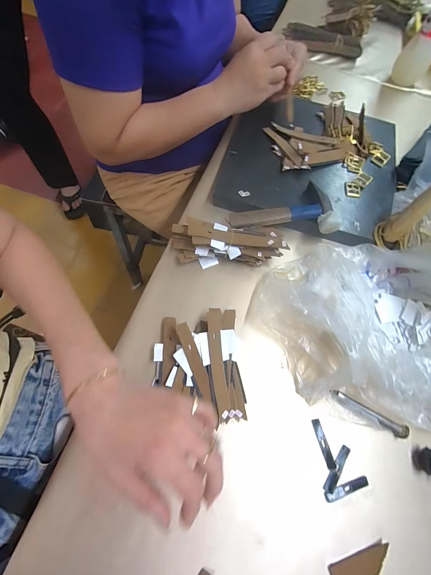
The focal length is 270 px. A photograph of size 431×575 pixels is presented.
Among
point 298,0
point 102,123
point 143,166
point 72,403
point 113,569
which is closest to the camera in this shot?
point 72,403

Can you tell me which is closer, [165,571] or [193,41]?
[165,571]

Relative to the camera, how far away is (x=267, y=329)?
37.0 cm

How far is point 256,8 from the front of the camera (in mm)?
993

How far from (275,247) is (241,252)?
50mm

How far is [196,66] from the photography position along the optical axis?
427 millimetres

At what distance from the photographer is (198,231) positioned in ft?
1.230

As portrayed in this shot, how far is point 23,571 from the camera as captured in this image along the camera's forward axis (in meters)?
0.253

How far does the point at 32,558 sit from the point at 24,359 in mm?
204

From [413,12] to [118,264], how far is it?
121.3 centimetres

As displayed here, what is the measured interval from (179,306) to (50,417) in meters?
0.223

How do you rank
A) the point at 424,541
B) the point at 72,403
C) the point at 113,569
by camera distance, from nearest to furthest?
the point at 72,403 < the point at 113,569 < the point at 424,541

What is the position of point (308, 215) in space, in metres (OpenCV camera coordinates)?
(0.143, -0.110, 0.412)

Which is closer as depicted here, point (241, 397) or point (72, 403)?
point (72, 403)

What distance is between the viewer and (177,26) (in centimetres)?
36.9

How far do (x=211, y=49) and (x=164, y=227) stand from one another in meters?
0.328

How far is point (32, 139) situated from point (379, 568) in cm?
176.2

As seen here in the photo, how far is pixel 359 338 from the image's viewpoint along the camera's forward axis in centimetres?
29.7

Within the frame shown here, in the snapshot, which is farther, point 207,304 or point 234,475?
point 207,304

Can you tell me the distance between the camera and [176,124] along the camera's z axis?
16.72 inches

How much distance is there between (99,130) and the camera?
1.321 ft

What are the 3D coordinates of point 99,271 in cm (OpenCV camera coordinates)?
(-49.0, -6.9, 114.9)

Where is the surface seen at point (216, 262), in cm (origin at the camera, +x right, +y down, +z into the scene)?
(0.2, -3.8, 40.7)
